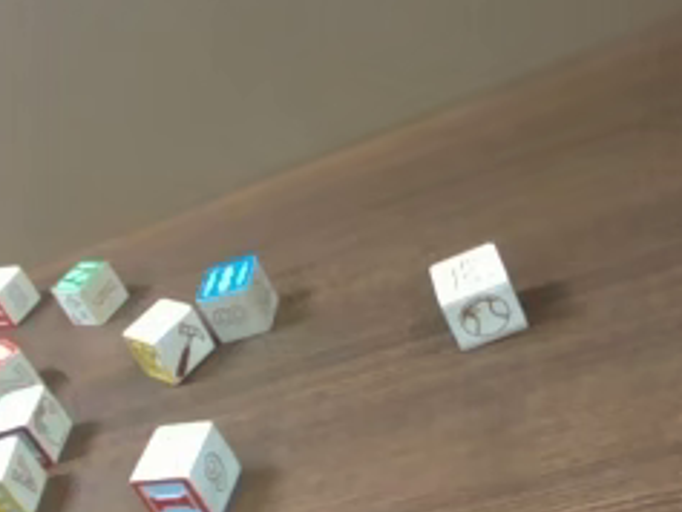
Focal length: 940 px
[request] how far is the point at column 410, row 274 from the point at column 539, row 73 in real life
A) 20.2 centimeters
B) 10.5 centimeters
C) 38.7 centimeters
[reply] A
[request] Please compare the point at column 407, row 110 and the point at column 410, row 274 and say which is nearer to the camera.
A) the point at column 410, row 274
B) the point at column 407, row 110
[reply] A
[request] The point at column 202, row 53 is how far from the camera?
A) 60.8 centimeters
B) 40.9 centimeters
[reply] A
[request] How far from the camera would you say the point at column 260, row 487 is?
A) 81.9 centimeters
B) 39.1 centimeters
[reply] B
